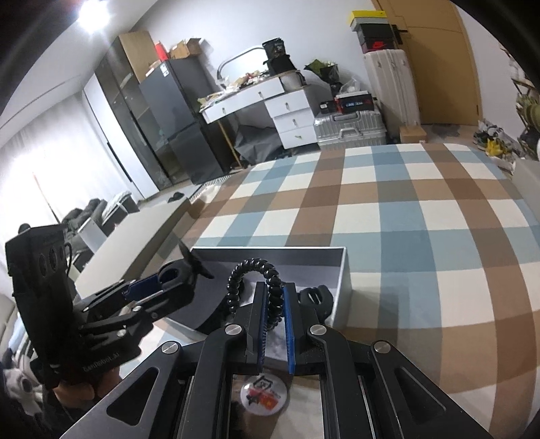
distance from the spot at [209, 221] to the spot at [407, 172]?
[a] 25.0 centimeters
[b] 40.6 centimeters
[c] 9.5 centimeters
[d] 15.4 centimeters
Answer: [b]
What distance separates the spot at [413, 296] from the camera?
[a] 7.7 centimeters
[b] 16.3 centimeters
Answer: [b]
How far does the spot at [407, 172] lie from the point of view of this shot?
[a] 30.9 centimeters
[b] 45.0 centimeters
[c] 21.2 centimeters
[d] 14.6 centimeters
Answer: [a]
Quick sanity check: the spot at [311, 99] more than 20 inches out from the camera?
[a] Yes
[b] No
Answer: [a]
